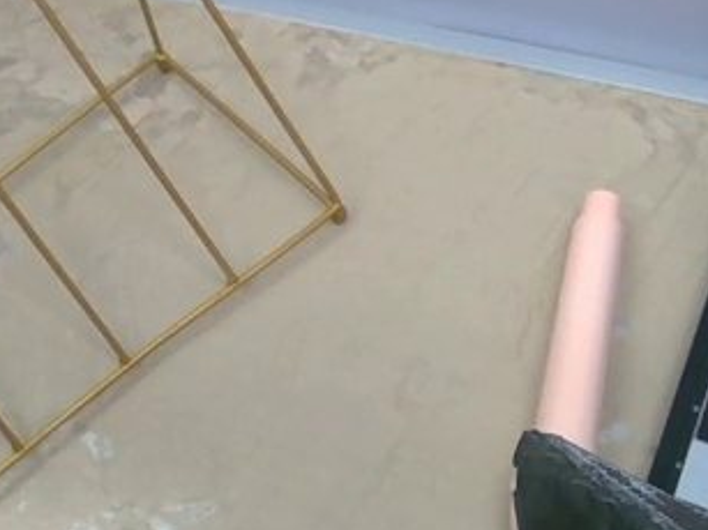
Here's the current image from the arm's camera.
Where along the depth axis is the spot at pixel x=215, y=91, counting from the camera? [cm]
~73.9 centimetres.

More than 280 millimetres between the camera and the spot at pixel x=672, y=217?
Yep.

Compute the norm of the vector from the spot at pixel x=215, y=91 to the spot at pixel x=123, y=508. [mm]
~317 millimetres.

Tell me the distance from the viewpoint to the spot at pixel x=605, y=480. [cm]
~12.5 centimetres.

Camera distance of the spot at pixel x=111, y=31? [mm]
~778 millimetres.

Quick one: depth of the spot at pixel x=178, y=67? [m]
~0.749 metres.

